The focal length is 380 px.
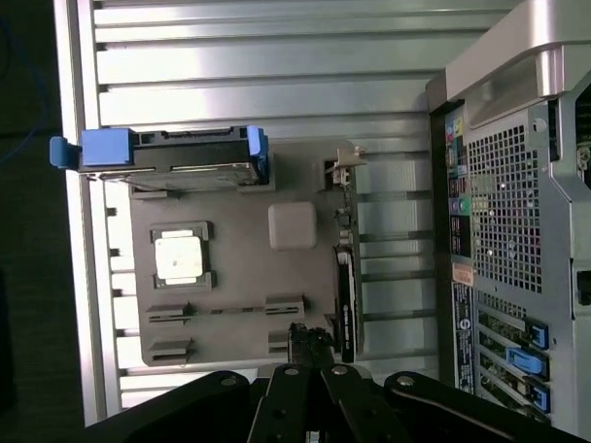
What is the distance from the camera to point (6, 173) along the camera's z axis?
120.8 centimetres

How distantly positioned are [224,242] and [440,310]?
0.221m

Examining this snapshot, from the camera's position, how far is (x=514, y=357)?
26.2 centimetres

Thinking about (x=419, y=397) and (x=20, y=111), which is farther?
(x=20, y=111)

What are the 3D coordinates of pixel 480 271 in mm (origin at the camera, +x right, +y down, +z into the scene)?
(153, 41, 317)

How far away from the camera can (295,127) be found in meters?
0.377

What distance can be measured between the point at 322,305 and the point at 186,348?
0.441ft

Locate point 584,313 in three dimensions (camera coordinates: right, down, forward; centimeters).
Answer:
(16.5, 5.2, 21.7)

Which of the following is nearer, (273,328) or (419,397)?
(419,397)

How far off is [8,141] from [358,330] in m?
1.365

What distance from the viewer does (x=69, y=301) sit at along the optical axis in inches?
48.22

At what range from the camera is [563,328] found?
8.88 inches

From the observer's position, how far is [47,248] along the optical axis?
1.218m

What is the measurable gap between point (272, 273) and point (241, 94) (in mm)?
178

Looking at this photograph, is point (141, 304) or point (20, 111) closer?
point (141, 304)

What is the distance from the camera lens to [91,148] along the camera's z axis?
21.2cm

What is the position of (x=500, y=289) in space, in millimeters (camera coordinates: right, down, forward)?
(155, 52, 289)

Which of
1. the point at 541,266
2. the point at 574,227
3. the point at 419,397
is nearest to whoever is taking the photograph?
the point at 419,397

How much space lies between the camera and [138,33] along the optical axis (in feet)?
1.214

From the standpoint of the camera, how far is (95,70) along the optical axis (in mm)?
371

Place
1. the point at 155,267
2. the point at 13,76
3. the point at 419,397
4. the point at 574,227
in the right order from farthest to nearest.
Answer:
the point at 13,76 > the point at 155,267 > the point at 574,227 > the point at 419,397

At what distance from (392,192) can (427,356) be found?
170 mm

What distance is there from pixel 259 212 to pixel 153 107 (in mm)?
147
